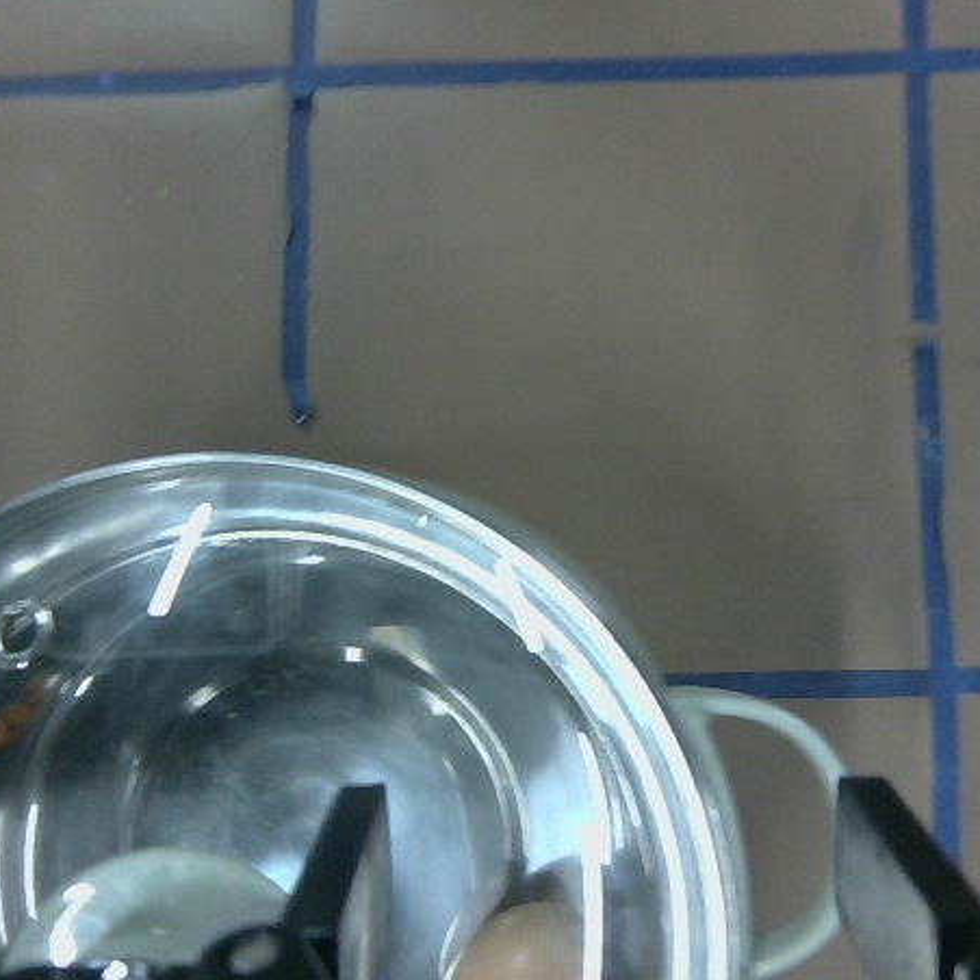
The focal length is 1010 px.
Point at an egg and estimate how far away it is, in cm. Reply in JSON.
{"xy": [532, 942], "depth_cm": 30.1}
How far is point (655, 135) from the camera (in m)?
0.393
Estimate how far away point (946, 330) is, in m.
0.384
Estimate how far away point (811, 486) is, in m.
0.380
